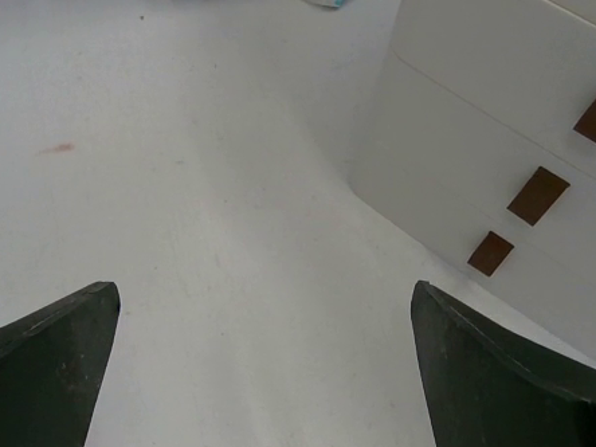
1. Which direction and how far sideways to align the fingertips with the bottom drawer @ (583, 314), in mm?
right: 217 mm
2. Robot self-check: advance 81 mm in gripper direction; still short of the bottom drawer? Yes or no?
yes
